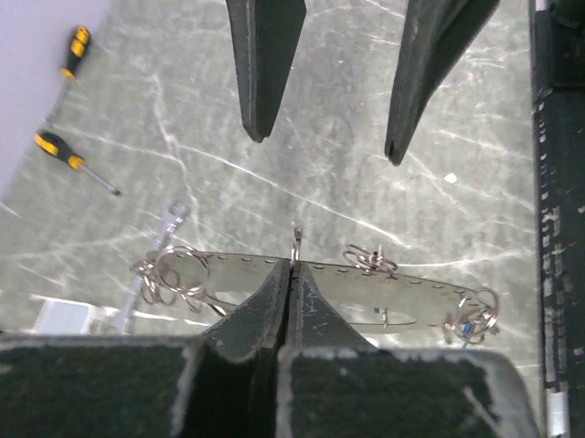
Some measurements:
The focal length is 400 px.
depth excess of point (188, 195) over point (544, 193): 14.2 centimetres.
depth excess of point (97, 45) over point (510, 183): 36.2 centimetres.
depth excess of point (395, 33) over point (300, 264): 34.5 centimetres.
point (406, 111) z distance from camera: 11.7 centimetres.
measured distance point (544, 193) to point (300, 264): 29.7 centimetres.
